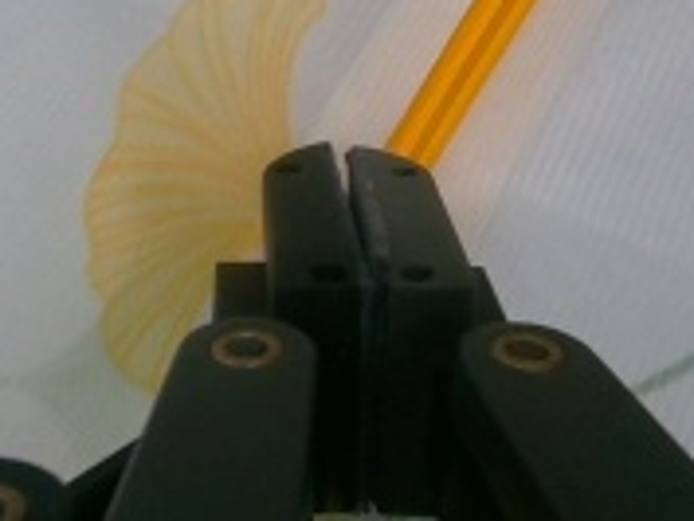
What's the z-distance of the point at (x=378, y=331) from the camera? 7.7 centimeters
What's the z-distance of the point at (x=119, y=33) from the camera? 12.1 centimeters
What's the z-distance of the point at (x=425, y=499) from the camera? 8.2 centimeters
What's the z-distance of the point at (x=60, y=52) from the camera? 12.0 centimeters
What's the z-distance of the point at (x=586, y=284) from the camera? 11.5 centimeters
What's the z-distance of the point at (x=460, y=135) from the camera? 12.0 centimeters
